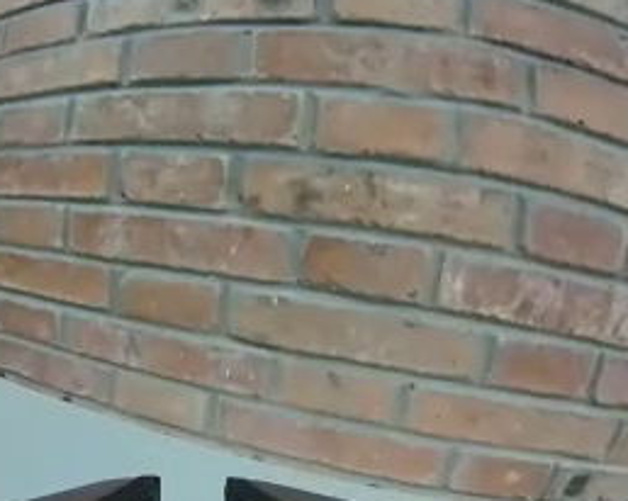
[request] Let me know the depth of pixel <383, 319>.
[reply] approx. 32.5 centimeters
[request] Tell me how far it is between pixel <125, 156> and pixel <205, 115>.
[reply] approx. 8.8 centimeters
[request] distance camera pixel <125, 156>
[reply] approx. 32.1 centimeters
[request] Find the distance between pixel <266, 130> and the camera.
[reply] approx. 31.6 centimeters
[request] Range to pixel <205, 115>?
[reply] approx. 31.7 centimeters
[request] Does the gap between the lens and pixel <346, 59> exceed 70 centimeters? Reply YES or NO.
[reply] NO
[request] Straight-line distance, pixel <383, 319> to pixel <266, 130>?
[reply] approx. 19.1 centimeters
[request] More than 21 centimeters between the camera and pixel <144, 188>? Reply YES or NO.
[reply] YES
